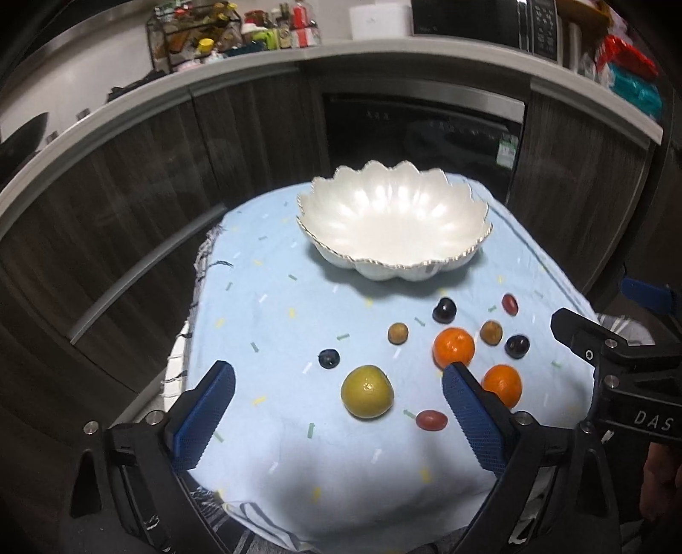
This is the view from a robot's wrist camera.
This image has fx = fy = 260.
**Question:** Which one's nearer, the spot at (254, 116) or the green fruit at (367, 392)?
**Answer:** The green fruit at (367, 392).

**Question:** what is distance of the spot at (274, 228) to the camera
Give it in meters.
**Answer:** 0.441 meters.

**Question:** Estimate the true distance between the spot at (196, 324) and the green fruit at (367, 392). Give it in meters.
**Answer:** 0.237 meters.

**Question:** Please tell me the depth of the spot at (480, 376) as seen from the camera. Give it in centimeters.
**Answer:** 23.5 centimeters.

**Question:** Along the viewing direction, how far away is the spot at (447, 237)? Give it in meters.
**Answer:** 0.376 meters.

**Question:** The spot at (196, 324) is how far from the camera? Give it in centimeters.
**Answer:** 30.6 centimeters.

